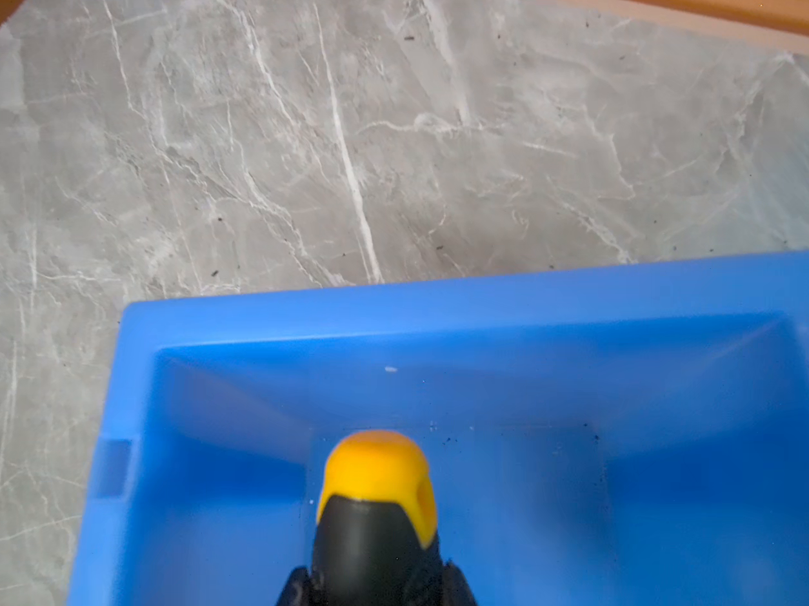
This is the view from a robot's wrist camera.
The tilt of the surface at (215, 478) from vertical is 7 degrees.
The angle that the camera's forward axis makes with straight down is 24 degrees.
